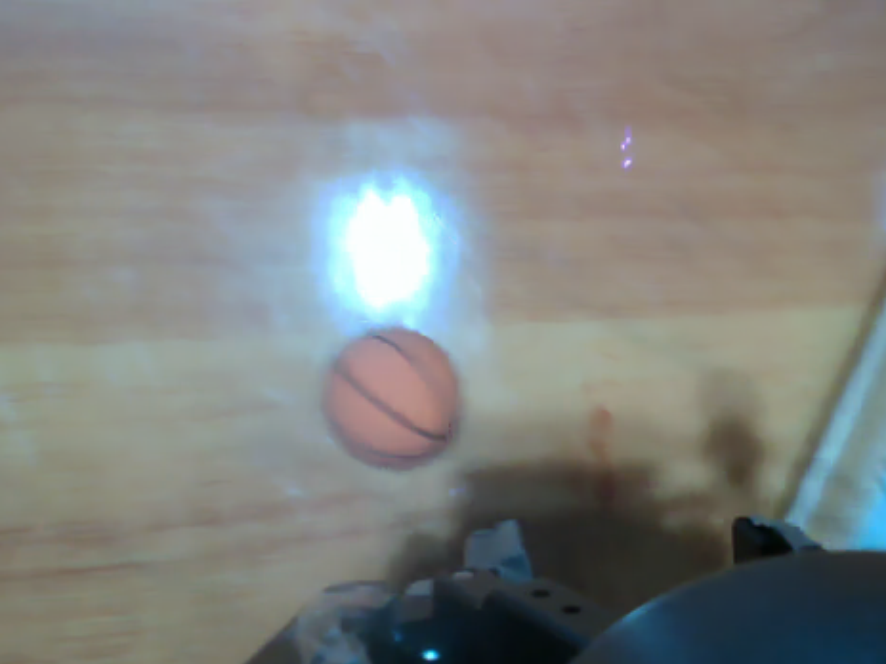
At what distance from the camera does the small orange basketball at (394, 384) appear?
407 mm

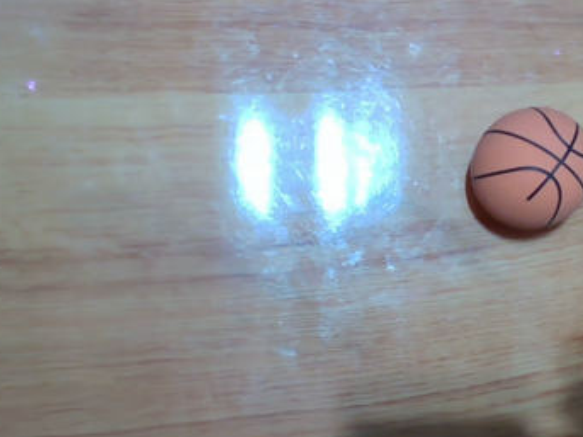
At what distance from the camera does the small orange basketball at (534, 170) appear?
366 mm

